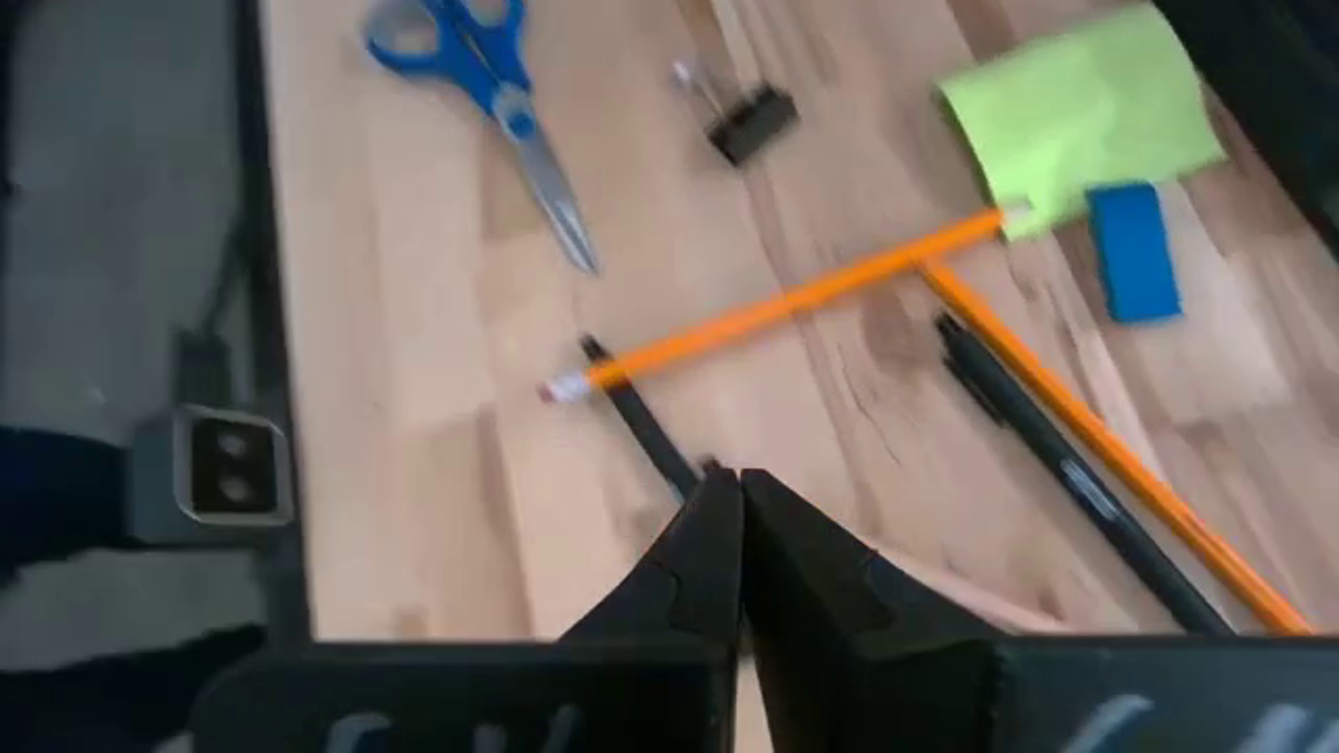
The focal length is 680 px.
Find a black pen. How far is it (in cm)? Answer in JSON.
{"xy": [996, 390], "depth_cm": 22.4}
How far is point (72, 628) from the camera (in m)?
1.313
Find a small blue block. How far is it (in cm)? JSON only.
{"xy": [1141, 291], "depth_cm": 22.1}
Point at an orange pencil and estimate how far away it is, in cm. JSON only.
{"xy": [894, 260], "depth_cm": 23.9}
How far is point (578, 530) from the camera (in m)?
0.255
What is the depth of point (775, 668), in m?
0.081
